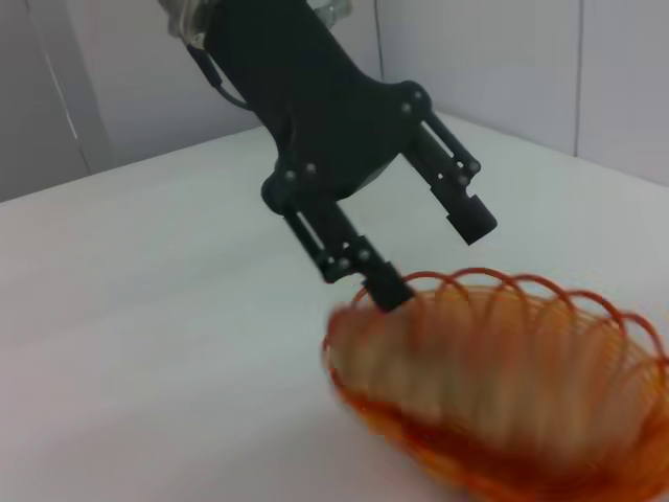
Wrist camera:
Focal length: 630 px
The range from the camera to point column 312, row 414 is 0.363 meters.
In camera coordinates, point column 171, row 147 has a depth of 0.878 meters.
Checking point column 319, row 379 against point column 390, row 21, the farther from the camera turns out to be point column 390, row 21.
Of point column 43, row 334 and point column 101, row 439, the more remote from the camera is point column 43, row 334.
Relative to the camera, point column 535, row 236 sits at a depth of 0.501 meters.
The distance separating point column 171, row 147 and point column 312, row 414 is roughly 0.608 meters.
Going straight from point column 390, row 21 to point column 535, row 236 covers 0.494 meters.
